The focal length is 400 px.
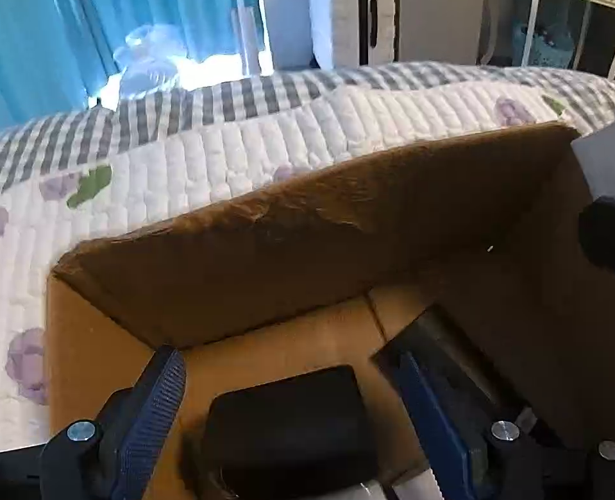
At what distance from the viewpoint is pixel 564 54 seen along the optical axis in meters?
1.430

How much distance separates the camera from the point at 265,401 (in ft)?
0.501

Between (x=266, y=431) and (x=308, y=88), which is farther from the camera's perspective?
(x=308, y=88)

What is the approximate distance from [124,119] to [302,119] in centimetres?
17.1

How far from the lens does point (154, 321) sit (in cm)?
15.9

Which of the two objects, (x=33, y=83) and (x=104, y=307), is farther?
(x=33, y=83)

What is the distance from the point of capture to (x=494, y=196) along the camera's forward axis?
0.170 m

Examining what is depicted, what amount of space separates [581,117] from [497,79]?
0.094 meters

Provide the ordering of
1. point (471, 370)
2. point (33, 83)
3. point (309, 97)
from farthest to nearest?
point (33, 83), point (309, 97), point (471, 370)

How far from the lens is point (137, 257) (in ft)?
0.398

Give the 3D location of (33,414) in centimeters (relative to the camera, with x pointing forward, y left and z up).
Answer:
(16.6, 15.0, -9.1)

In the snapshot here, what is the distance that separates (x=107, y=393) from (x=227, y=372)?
0.267 feet

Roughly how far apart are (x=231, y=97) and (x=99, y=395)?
279 mm

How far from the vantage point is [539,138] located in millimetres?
142

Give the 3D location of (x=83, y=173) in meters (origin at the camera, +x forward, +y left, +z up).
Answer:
(0.272, 0.176, 0.061)

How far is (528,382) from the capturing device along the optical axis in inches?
7.27

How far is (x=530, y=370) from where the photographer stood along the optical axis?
0.189 metres

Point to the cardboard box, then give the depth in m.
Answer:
[319,236], 0.151 m
